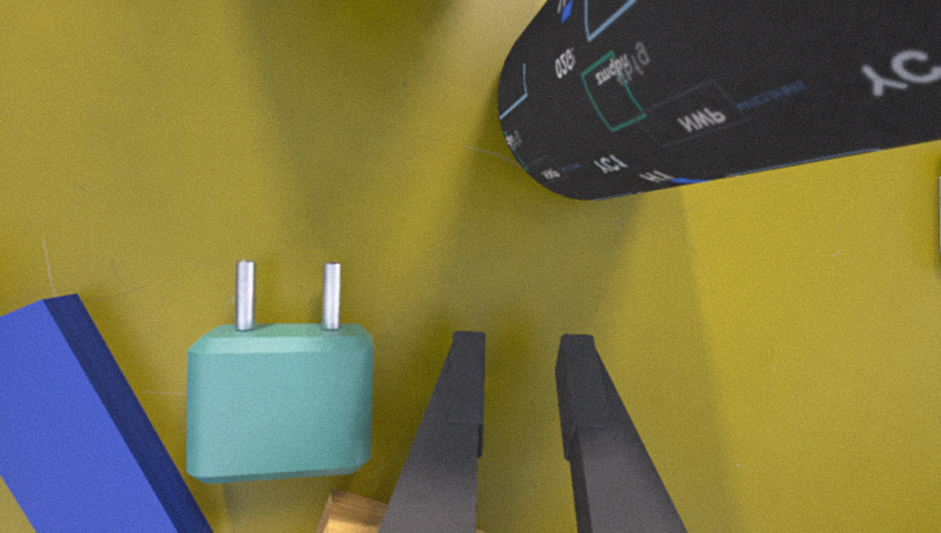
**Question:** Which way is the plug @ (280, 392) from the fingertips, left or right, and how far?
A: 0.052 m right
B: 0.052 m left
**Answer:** B

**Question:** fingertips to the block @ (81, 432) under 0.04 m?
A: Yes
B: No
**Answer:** B

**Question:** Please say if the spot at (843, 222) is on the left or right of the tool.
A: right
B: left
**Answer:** A

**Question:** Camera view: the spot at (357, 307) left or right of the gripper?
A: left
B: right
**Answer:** A

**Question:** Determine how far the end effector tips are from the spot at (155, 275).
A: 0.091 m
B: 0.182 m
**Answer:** A

